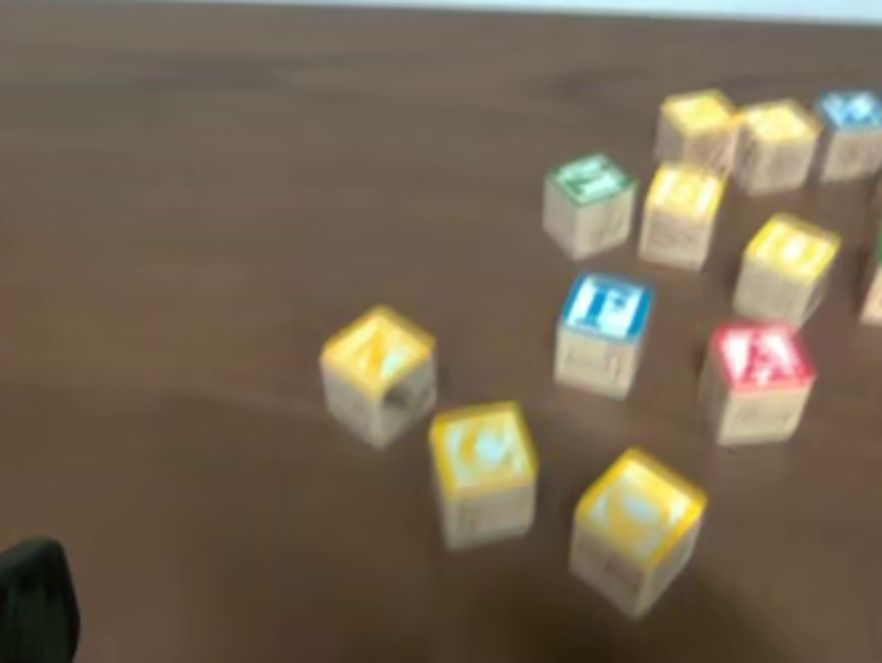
**Of the yellow block seen at (642,506) or the wooden block seen at (482,439), which one would someone be wrong to call the one on the right in this photo? Format: JSON**
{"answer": "the wooden block"}

**Which side of the frame should the arm head for if it wants to avoid the yellow block seen at (642,506): left or right? Format: JSON**
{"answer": "left"}

